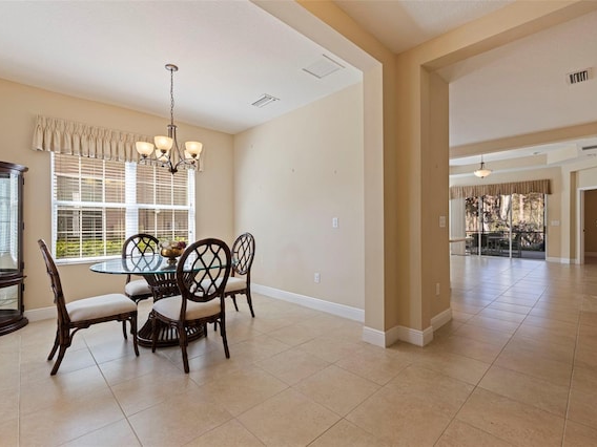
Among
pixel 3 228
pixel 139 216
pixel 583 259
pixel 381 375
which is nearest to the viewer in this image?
pixel 381 375

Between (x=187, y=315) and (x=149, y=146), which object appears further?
(x=149, y=146)

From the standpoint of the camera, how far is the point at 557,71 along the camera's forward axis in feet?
10.6

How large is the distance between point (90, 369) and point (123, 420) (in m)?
0.88

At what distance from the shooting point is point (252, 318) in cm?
369

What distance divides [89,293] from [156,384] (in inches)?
101

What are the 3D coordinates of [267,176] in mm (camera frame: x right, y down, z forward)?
(-515, -772, 4877)

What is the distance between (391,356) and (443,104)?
2.73 metres

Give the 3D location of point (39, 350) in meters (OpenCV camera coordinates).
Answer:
(-2.43, 1.20, 2.76)

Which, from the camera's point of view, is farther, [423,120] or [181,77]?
[181,77]

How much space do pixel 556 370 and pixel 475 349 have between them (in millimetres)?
560

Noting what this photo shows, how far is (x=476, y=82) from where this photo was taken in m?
3.48

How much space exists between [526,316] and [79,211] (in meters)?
5.94

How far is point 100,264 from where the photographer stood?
9.57ft

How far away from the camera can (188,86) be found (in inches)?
143

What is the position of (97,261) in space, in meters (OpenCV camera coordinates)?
(-2.79, 0.53, 4.09)

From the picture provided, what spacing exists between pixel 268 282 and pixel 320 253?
1.25 meters

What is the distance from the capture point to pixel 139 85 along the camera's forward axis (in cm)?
360

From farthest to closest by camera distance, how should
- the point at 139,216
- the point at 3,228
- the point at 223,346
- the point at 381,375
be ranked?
the point at 139,216 > the point at 3,228 > the point at 223,346 > the point at 381,375

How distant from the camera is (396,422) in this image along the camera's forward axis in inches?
69.3

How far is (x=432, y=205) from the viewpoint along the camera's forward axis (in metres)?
3.13

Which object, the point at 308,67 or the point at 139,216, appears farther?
the point at 139,216

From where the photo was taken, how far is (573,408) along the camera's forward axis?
1.87 metres
